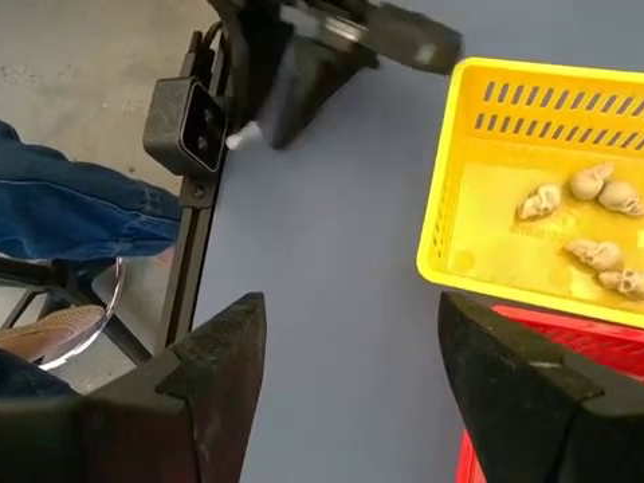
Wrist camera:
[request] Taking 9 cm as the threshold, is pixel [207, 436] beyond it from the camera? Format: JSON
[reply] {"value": false}
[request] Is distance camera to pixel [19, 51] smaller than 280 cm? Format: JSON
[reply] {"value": true}
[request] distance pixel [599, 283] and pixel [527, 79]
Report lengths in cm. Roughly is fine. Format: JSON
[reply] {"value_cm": 11}
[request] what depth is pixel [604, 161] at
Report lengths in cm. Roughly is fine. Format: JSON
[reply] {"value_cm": 24}
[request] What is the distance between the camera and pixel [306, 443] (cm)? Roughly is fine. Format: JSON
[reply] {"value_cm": 24}
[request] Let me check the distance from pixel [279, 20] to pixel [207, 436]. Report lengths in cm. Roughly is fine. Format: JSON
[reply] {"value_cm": 25}
